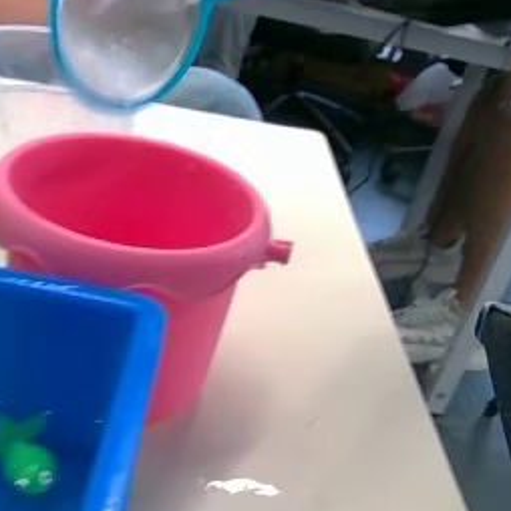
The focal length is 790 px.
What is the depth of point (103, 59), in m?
0.37
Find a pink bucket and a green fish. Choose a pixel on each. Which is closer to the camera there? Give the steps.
Pink bucket: at (141, 216), depth ≈ 37.0 cm
Green fish: at (11, 443), depth ≈ 29.6 cm
Comparison: 29.6 < 37.0
Closer: green fish
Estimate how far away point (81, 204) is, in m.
0.36
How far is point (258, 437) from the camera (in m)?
0.36
